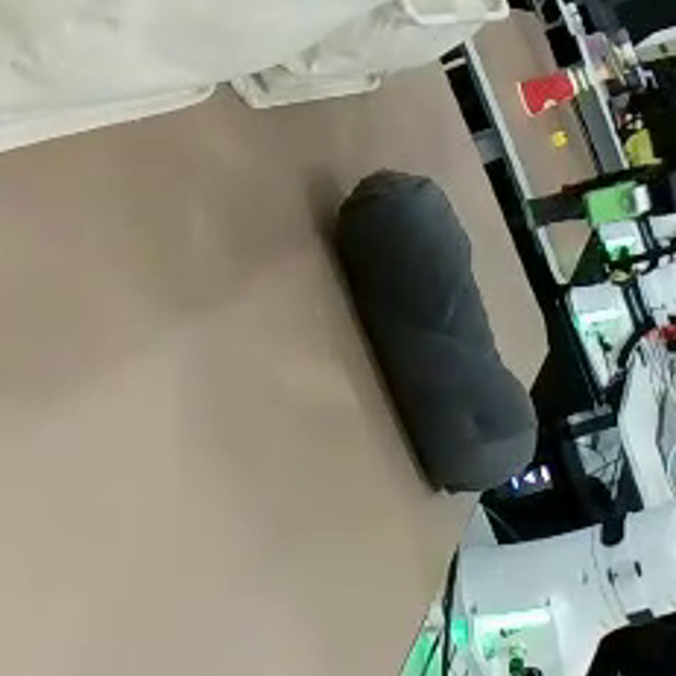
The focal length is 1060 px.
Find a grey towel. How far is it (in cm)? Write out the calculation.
Position in the image: (431, 326)
Endpoints: (371, 174), (493, 488)
Size in the image = sqrt((493 - 371)^2 + (488 - 174)^2) = 337 px
Actual size: about 21.2 cm
Depth = focal length * actual size / size in the image = 1060 * 21.2 / 337 = 66.7 cm
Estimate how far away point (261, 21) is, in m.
0.38
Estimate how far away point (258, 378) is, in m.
0.51
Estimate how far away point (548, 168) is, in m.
2.29
